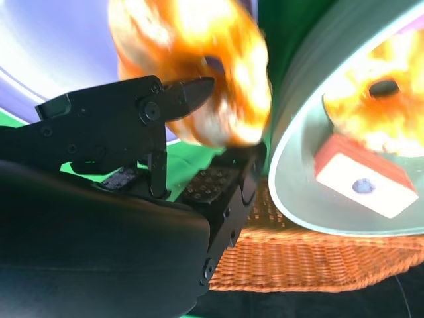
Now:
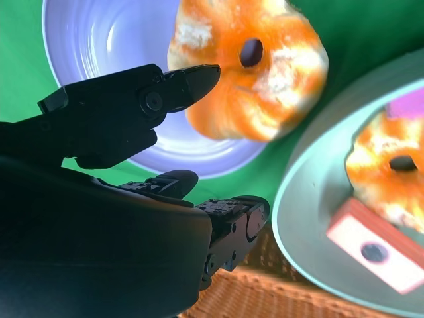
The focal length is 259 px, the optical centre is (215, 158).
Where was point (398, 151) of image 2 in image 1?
[382, 75]
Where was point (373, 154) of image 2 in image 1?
[354, 84]
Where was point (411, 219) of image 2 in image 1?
[393, 144]
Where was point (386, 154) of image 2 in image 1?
[368, 81]
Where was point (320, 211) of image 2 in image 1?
[303, 154]
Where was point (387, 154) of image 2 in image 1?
[370, 81]
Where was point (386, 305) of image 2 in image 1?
[377, 230]
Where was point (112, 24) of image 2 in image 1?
out of view
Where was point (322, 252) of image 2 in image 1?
[313, 196]
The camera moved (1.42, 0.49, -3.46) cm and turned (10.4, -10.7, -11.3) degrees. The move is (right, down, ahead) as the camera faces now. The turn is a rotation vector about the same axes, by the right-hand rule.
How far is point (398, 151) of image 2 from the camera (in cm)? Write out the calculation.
Match in image 1: (382, 75)
Lens distortion: small
With the camera's turn undone = (382, 75) rotated by (-10.4, 10.7, 11.3) degrees = (464, 158)
Shift in x = 464 - 398 = 66 px
Pixels from centre = 464 - 215 = 249 px
Depth = (focal length × move right - pixels from centre × move ahead) / shift = (259 × 1.42 - 249 × (-3.46)) / 66 = (367.78 - (-861.54)) / 66 = 1229.32 / 66 = 18.6 cm
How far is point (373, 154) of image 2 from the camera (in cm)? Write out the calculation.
Match in image 1: (354, 84)
Lens distortion: small
With the camera's turn undone = (354, 84) rotated by (-10.4, 10.7, 11.3) degrees = (428, 163)
Shift in x = 428 - 373 = 55 px
Pixels from centre = 428 - 215 = 213 px
Depth = (focal length × move right - pixels from centre × move ahead) / shift = (259 × 1.42 - 213 × (-3.46)) / 55 = (367.78 - (-736.98)) / 55 = 1104.76 / 55 = 20.1 cm
